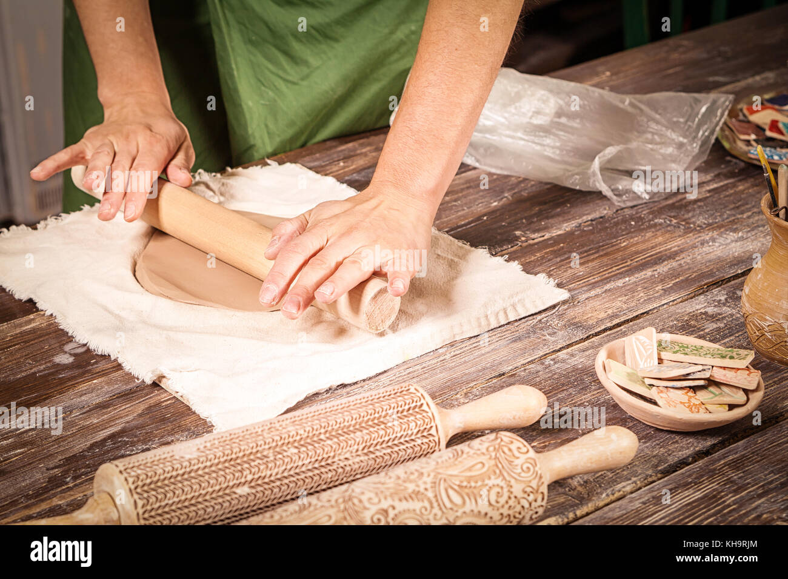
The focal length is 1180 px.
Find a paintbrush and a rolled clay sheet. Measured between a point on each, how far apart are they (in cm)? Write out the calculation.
Paintbrush: pixel (767, 175), depth ~ 102.2 cm
Rolled clay sheet: pixel (199, 274), depth ~ 125.0 cm
Difference across the image ~ 53.8 cm
Depth difference = 125.0 - 102.2 = 22.8 cm
Straight-line distance = sqrt(difference across the image**2 + depth difference**2) = sqrt(53.8**2 + 22.8**2) = 58.4 cm
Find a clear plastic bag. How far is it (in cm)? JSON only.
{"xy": [596, 135], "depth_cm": 153.9}
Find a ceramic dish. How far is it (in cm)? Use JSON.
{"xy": [664, 413], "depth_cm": 97.0}
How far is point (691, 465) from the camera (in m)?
0.96
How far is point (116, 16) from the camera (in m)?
1.44
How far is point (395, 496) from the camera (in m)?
0.87
